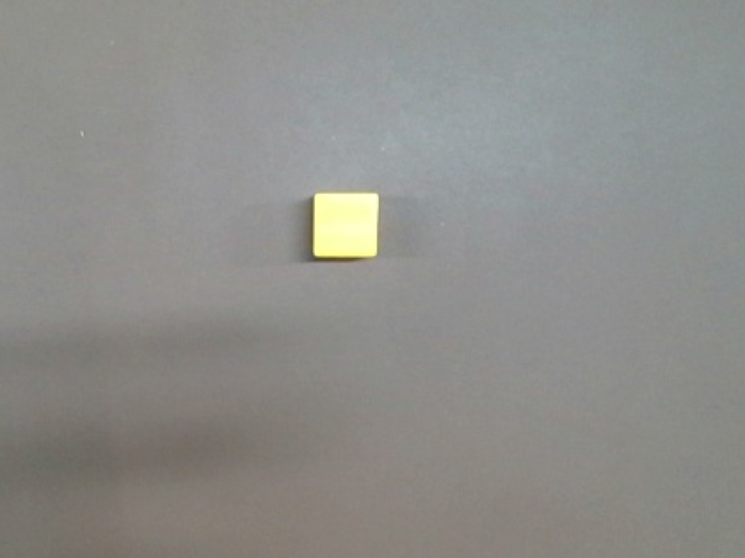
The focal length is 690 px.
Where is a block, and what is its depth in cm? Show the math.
Pixel: (347, 217)
Edge pixels: (345, 192), (345, 258)
Size in pixels = 258 - 192 = 66 px
Real size ~ 5.1 cm
Distance from the camera = focal length * real size / size in pixels = 690 * 5.1 / 66 = 53.3 cm
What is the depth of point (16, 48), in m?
0.57
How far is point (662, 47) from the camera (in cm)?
54.5
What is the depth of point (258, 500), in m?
0.64
